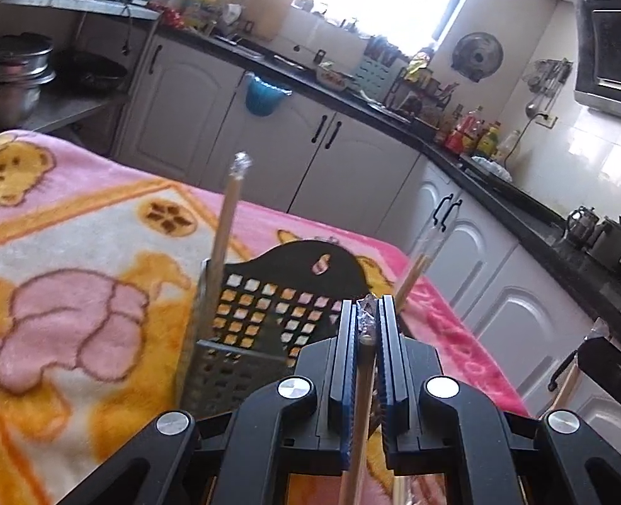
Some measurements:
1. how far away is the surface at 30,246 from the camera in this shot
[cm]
approx. 34.1 cm
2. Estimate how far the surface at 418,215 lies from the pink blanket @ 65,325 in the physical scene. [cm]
approx. 133.5 cm
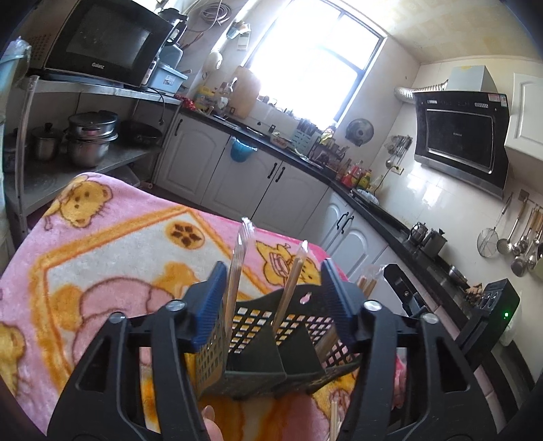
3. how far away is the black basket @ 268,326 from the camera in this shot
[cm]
approx. 20.3 cm
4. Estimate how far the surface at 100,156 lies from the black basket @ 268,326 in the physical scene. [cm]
approx. 89.4 cm
